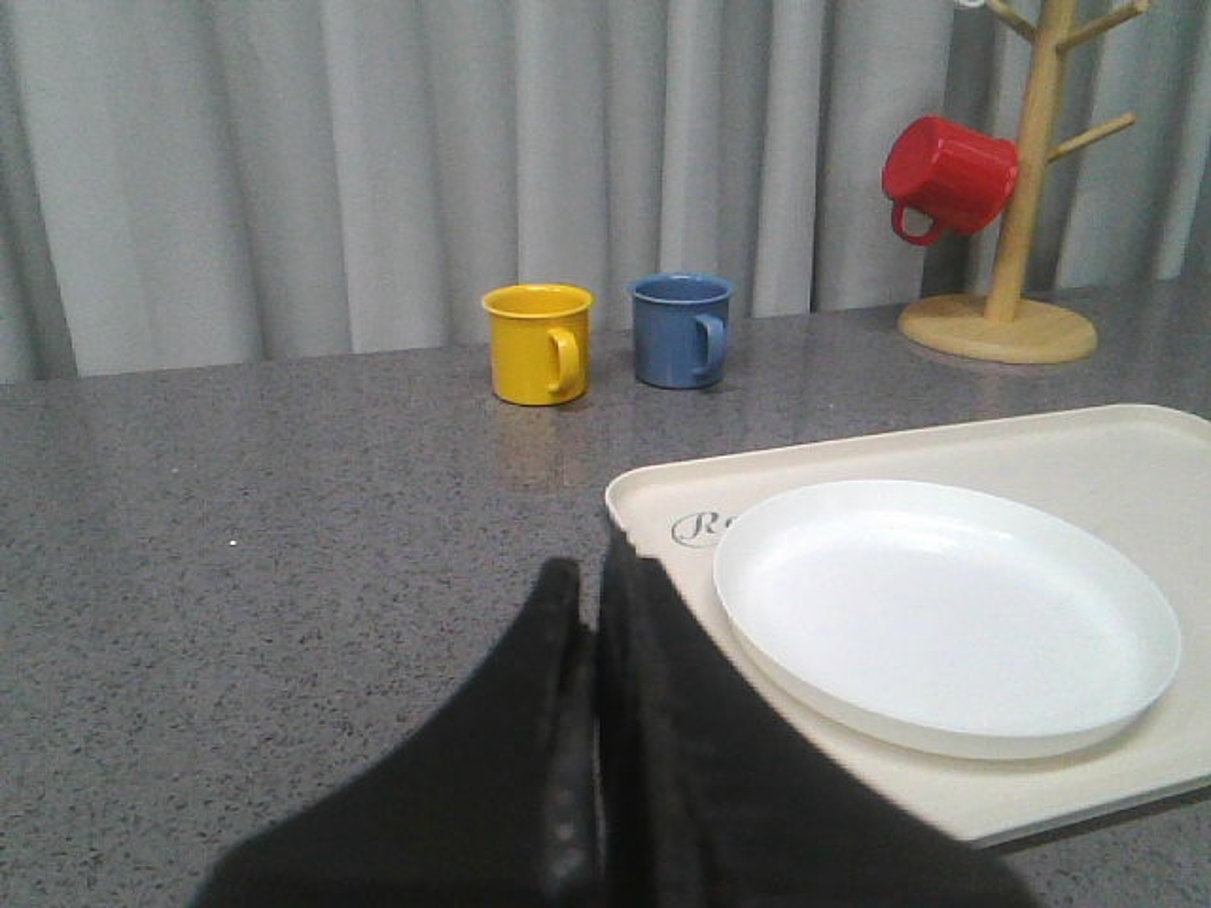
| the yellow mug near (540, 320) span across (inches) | 2.7 |
